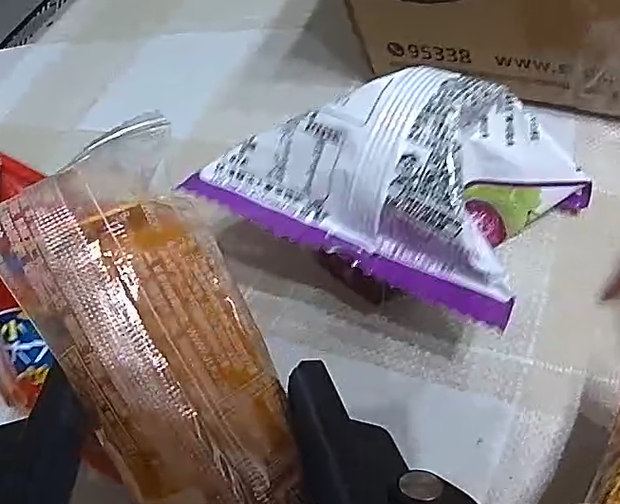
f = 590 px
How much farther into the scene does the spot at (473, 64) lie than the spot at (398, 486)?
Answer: 12.6 cm.
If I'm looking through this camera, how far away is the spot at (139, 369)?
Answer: 10.3 cm.
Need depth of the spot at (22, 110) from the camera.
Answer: 34.5 cm.
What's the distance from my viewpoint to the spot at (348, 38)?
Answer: 28.8 cm.
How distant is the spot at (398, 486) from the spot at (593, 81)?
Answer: 17.6 cm.
